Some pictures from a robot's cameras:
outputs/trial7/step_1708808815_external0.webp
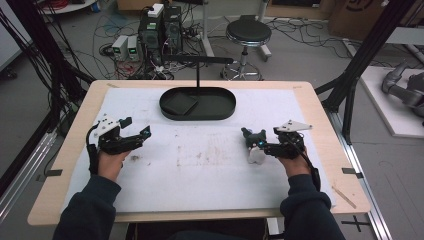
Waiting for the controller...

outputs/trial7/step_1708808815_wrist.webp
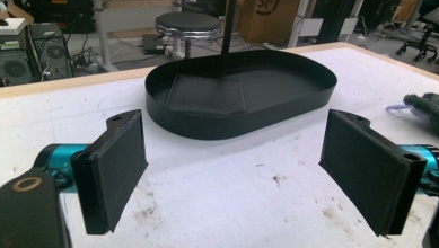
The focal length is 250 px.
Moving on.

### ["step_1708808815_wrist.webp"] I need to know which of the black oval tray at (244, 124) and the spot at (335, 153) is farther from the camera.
black oval tray at (244, 124)

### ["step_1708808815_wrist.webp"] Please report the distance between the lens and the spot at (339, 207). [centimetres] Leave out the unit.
21.7

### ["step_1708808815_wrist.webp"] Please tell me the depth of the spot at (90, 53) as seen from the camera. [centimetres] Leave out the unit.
183.4

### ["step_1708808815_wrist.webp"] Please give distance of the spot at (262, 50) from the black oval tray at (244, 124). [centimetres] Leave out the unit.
21.4

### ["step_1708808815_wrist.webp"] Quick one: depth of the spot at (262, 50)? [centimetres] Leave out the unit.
43.6

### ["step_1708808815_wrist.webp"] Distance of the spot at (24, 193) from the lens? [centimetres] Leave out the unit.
5.7

